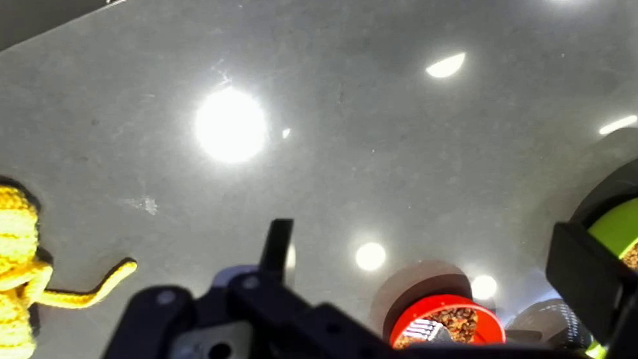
Operator: How far from the spot at (134, 151) is the spot at (18, 239)? Give it in cm. Number only.
Robot: 12.9
Operator: Let me know the depth of the spot at (134, 151). Give it in cm. Number only.
Robot: 43.7
Operator: Tell me how far into the scene the spot at (296, 137) sits, measured from the camera. Give it in cm. Number only.
Robot: 45.6
Operator: Out of the spot at (330, 3) and the spot at (427, 155), which one is the farther away?
Robot: spot at (427, 155)
Operator: Check: the spot at (268, 67) nearer than 20 cm to camera? True or false?
Robot: false
Operator: Find the depth of the spot at (18, 239). Give it in cm. Number only.
Robot: 43.4
Operator: From the spot at (328, 90), how far is the spot at (330, 3)? Give it in cm. Number only.
Robot: 7.5
